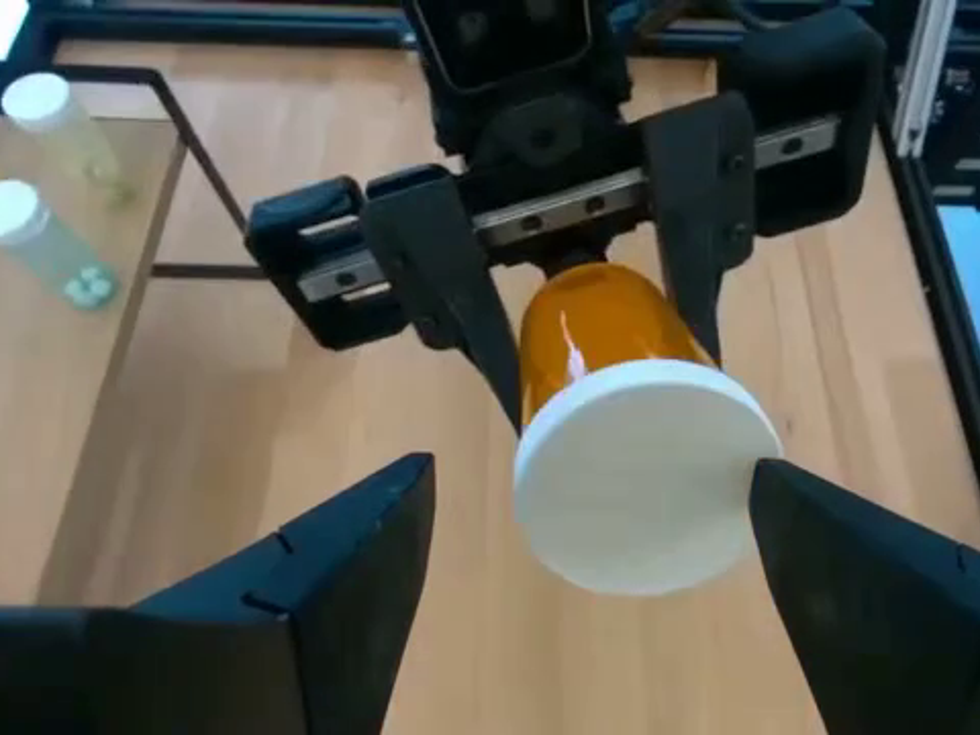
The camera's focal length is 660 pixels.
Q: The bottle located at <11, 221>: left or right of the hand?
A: Left, I think.
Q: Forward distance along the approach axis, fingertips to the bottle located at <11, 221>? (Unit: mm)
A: 158 millimetres in the pointing direction.
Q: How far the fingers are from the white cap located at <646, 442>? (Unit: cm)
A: approx 1.2 centimetres
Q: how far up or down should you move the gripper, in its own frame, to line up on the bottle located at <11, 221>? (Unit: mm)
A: Move the gripper 25 millimetres up.
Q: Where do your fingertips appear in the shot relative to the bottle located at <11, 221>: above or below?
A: The fingertips appear below the bottle located at <11, 221> in the shot.
